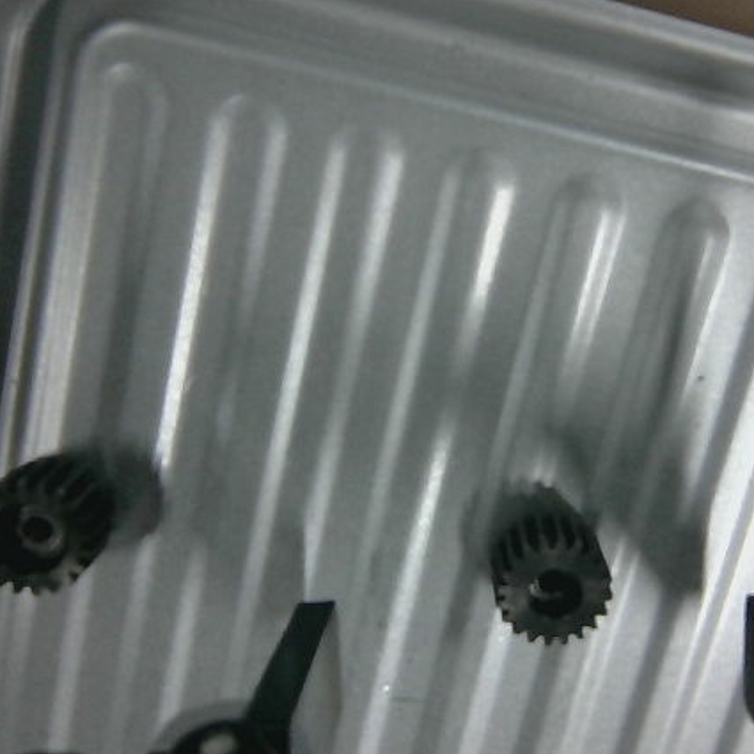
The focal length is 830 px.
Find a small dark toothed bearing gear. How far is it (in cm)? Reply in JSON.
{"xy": [41, 520], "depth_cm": 14.1}
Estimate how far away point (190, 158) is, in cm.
14.1
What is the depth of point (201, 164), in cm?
14.1
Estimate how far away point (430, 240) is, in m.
0.145
